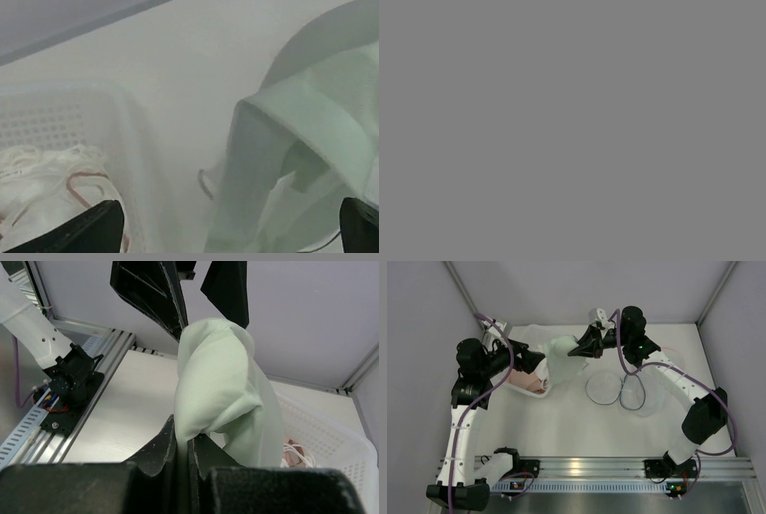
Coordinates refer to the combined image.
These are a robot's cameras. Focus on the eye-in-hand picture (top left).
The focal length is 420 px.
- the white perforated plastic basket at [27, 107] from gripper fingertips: 40.9 cm
